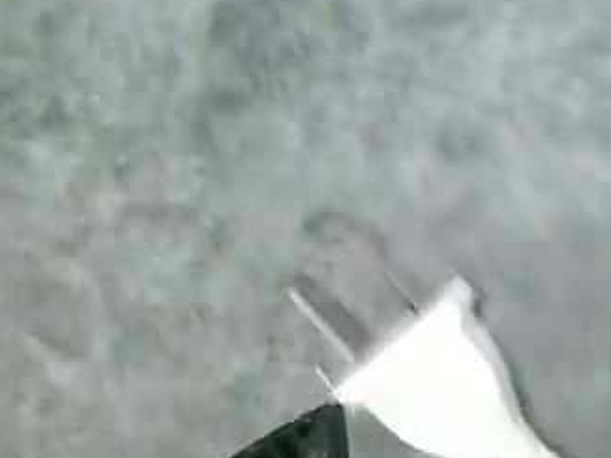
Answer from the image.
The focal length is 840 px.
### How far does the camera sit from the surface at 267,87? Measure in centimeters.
12.2

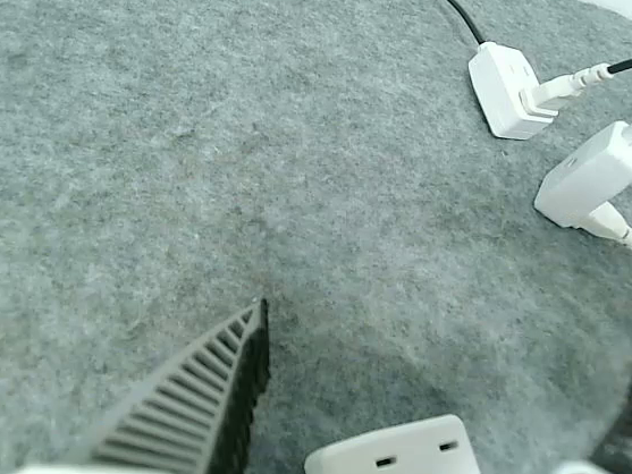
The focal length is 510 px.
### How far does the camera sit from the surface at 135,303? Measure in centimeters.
16.5

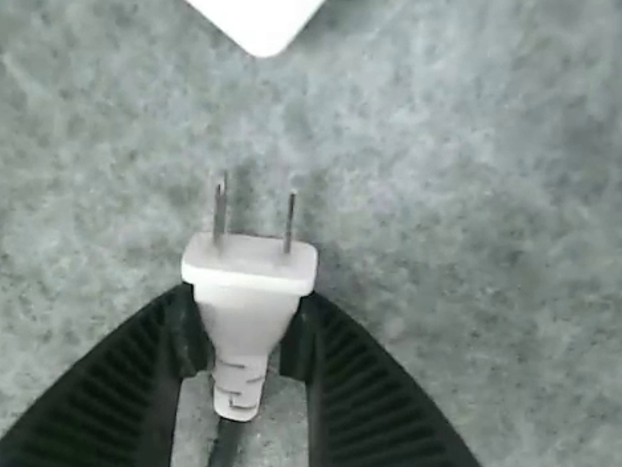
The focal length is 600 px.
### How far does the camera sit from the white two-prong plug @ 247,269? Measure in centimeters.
10.7

